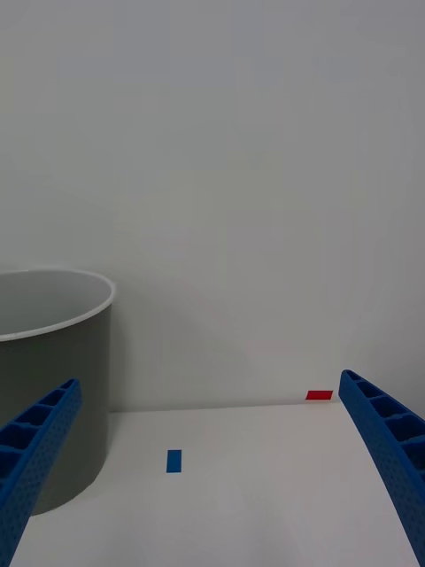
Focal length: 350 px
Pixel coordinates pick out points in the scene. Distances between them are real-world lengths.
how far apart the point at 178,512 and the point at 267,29 56cm
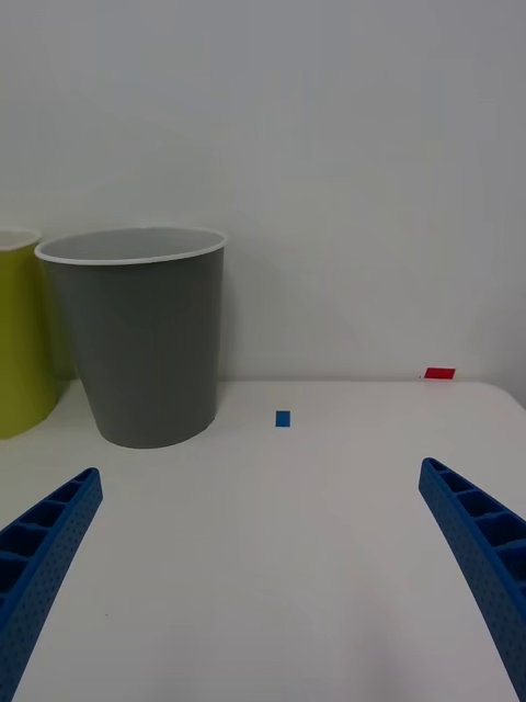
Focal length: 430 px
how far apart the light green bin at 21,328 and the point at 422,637 50cm
